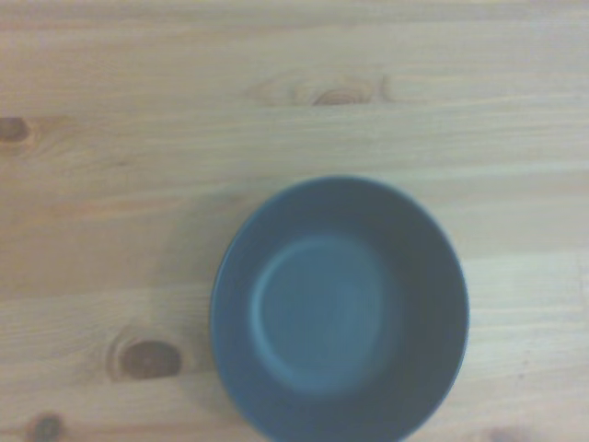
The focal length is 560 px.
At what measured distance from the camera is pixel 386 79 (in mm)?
332

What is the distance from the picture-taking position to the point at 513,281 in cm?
33.0

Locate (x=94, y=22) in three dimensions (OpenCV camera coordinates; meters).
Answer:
(-0.108, -0.110, 0.311)

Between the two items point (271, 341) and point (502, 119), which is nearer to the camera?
point (271, 341)

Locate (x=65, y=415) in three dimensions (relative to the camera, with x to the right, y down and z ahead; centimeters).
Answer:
(-11.4, 9.6, 28.6)

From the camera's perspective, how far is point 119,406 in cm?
29.0

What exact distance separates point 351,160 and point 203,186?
85mm

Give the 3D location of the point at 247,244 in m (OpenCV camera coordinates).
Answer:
(-0.022, 0.010, 0.275)

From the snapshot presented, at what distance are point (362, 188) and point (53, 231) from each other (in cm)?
16.0

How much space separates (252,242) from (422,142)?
12.3 centimetres

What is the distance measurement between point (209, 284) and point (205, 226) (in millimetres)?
32

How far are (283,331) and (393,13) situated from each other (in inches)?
7.76

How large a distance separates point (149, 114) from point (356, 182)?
12.1 cm

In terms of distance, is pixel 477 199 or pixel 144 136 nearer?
pixel 144 136

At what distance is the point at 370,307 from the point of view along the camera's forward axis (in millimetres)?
312

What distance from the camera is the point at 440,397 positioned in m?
0.273

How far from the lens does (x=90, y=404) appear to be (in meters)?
0.288

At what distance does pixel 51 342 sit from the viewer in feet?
0.948

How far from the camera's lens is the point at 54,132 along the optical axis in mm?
301

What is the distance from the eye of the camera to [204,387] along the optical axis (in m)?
0.298

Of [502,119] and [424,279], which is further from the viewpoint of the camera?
[502,119]
